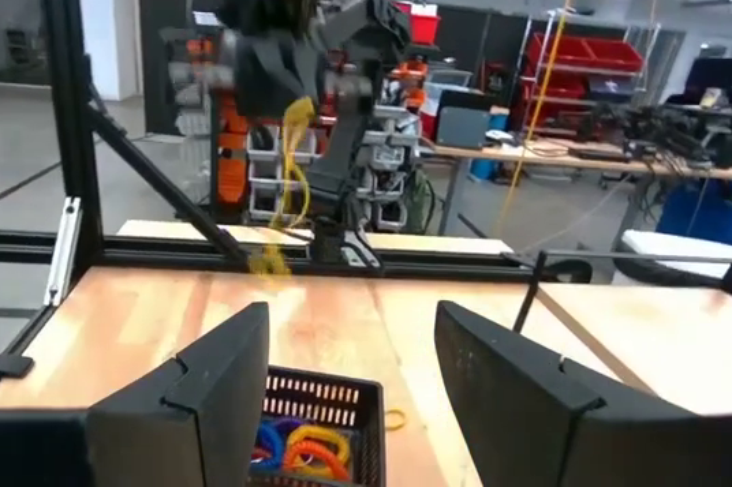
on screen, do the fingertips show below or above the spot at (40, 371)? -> above
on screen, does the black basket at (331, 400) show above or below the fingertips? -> below
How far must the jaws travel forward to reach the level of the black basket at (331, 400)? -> ~0.239 metres
